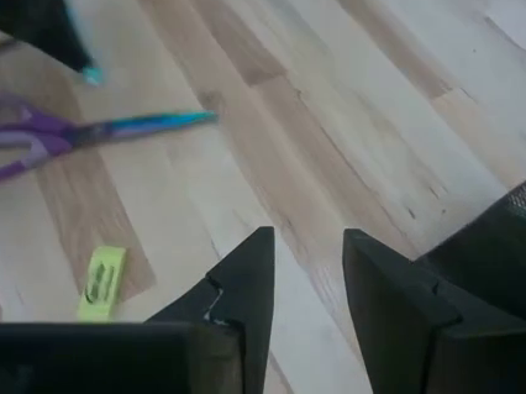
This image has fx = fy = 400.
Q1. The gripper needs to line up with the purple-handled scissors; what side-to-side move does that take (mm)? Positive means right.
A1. -182

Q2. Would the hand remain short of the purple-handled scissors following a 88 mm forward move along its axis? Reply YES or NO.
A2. YES

